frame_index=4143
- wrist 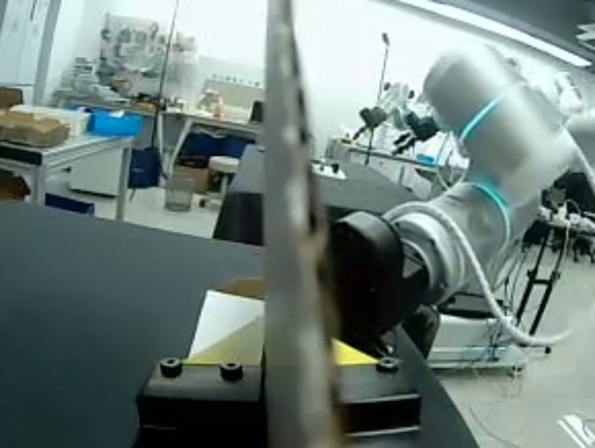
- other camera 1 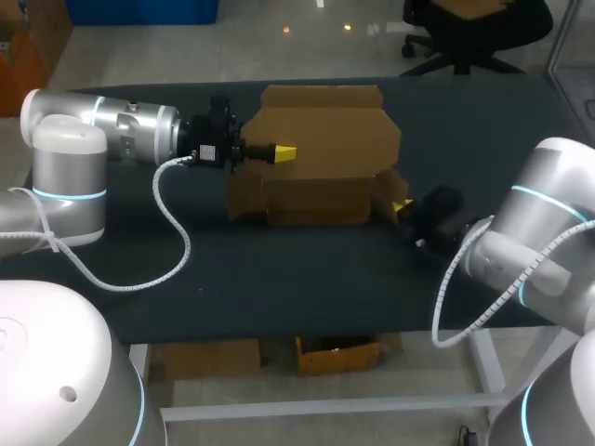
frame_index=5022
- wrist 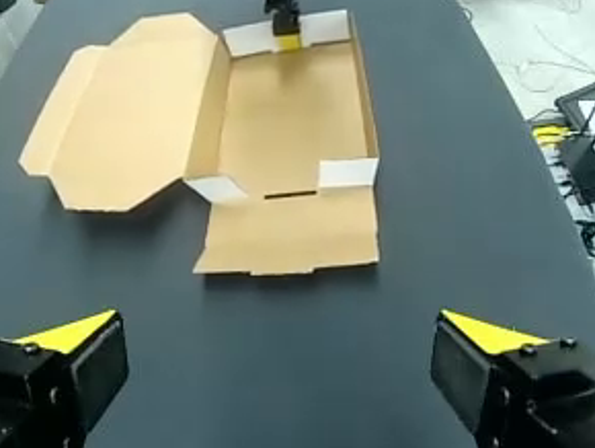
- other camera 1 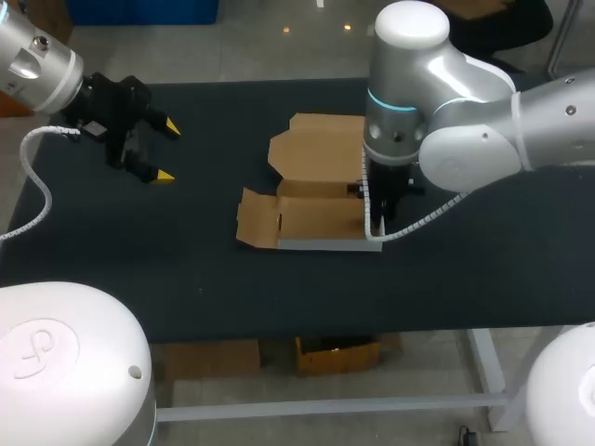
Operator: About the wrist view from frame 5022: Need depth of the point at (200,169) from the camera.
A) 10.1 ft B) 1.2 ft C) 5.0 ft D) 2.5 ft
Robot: B
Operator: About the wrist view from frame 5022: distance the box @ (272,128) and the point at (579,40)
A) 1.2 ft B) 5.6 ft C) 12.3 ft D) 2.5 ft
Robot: B
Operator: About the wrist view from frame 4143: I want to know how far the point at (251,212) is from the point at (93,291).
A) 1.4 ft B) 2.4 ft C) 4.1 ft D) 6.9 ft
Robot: B
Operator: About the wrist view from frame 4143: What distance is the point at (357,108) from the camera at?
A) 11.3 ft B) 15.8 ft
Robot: B
